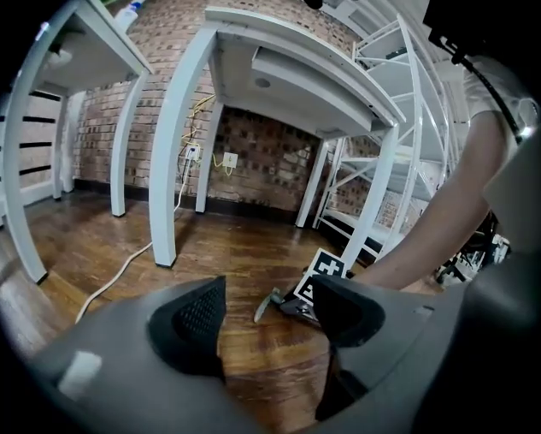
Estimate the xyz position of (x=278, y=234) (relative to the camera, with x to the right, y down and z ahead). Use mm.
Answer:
(47, 104, 781)

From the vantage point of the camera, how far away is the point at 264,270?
44.6 cm

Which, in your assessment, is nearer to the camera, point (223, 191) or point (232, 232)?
point (232, 232)

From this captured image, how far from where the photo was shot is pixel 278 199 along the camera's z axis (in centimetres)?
93.3

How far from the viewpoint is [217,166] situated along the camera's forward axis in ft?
2.460

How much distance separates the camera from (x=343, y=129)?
1.601 feet

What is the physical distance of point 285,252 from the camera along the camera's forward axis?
594mm

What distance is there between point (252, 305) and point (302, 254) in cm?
37.7

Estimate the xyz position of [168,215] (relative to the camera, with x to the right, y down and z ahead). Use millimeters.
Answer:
(-268, -4, 290)

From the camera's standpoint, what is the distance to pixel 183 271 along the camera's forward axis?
1.082ft

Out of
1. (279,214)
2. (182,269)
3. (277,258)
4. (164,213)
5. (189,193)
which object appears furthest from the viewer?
(279,214)

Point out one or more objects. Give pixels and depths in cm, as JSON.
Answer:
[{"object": "grip", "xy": [264, 306], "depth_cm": 29.3}]

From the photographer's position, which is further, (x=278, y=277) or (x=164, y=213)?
(x=278, y=277)

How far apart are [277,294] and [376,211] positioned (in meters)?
0.509

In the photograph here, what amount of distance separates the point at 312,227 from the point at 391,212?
1.224 metres

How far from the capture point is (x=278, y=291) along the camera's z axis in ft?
1.130

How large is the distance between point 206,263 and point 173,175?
0.287 m

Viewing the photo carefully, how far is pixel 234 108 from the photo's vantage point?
64.6 cm
